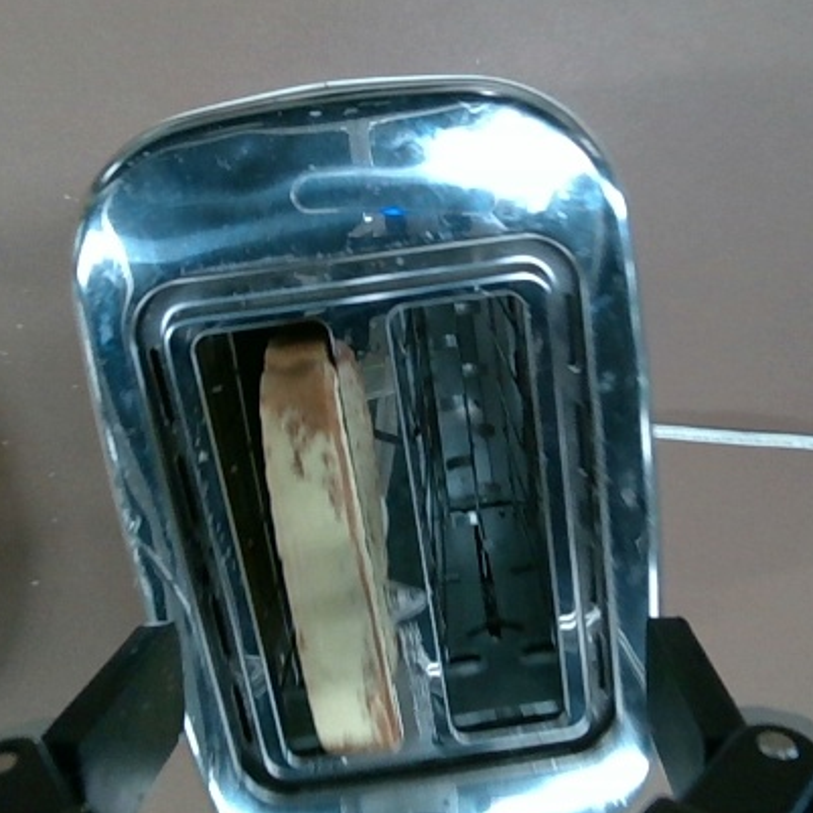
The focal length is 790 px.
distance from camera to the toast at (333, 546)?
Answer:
19.4 cm.
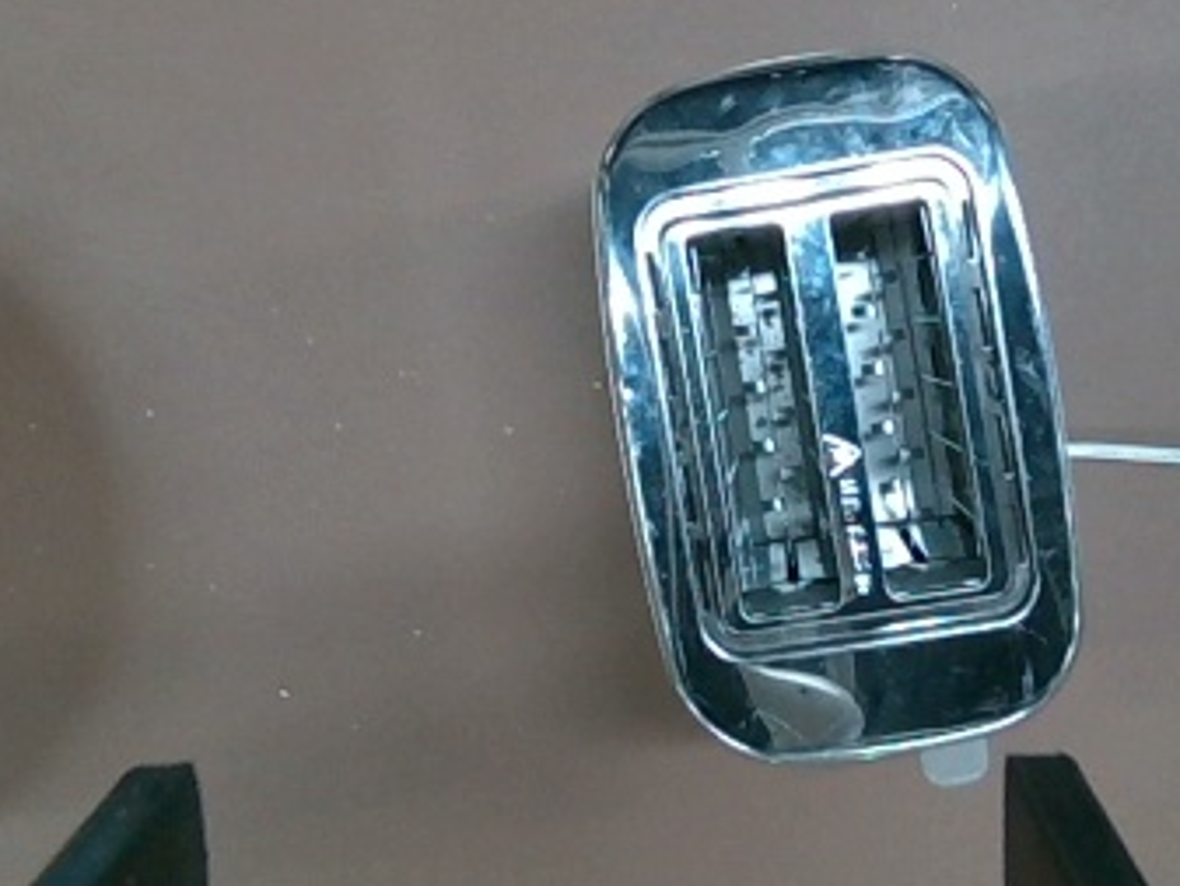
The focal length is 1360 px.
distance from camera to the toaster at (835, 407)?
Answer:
48.1 cm.
